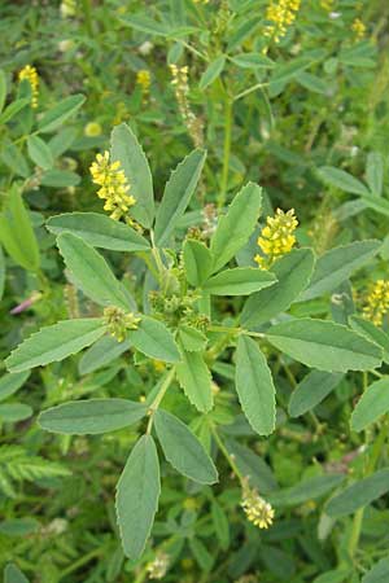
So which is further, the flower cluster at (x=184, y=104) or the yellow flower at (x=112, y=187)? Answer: flower cluster
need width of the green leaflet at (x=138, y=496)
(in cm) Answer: 0.8
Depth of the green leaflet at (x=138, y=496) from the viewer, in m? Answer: 0.224
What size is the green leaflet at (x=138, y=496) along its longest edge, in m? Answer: 0.025
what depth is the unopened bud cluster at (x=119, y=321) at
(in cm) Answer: 21.5
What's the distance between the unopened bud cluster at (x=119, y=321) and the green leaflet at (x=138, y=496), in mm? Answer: 36
